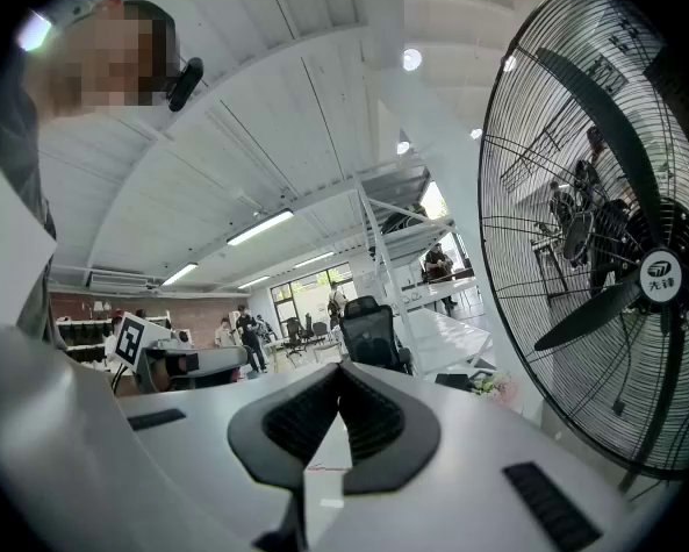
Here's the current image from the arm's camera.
Give the depth of the point at (388,344) relative to the camera. I need it in metres. Return JSON. Answer: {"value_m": 1.48}
Give the depth of the point at (315,214) relative to the camera. I need it in metres. Return JSON. Answer: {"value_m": 3.24}
Give the depth of the point at (299,252) relative to the camera. I need it in metres. Return JSON. Answer: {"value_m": 4.36}
Give the depth of the point at (409,363) relative to the camera. I need it in metres. Return JSON. Answer: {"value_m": 1.12}
Give the depth of the point at (357,279) relative to the camera. I need it in metres. Return JSON. Answer: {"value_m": 4.36}
Give the depth of the point at (342,263) relative to the camera. I need it in metres. Return JSON. Answer: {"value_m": 4.46}
